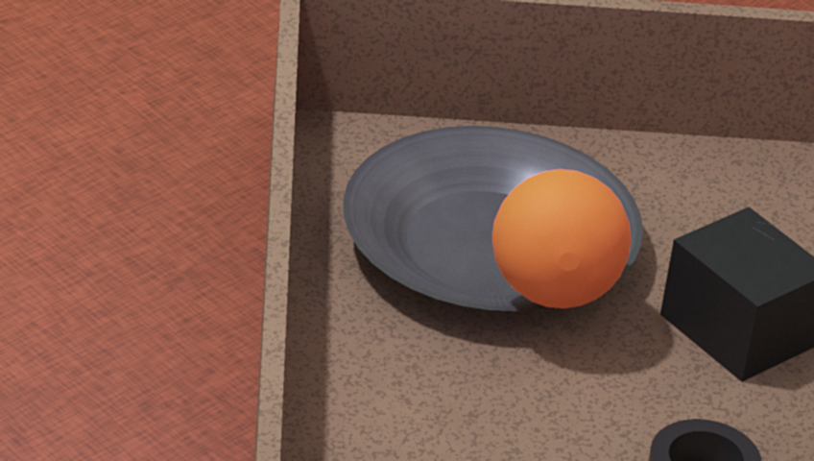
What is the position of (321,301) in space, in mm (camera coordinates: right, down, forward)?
(-39, 32, 1273)

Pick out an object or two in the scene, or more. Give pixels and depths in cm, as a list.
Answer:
- block (741, 293): 123.3 cm

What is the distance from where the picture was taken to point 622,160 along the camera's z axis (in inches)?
54.26

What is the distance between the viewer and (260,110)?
139.0 cm

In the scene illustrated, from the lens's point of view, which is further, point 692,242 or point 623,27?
point 623,27

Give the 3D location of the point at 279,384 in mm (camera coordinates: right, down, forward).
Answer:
(-51, 61, 1116)

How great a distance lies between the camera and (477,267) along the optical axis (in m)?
1.30

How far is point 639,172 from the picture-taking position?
137.2cm

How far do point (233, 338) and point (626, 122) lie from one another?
25.7cm

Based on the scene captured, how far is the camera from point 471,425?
1215 mm

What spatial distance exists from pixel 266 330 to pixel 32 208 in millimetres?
215

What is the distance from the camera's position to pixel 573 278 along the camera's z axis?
1.22 meters

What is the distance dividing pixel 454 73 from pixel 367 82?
4.3 cm

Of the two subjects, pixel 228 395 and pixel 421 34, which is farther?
pixel 421 34

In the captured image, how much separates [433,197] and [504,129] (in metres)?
0.05

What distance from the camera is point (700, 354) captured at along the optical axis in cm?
126.6

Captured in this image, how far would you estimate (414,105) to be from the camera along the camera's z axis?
138.8 cm
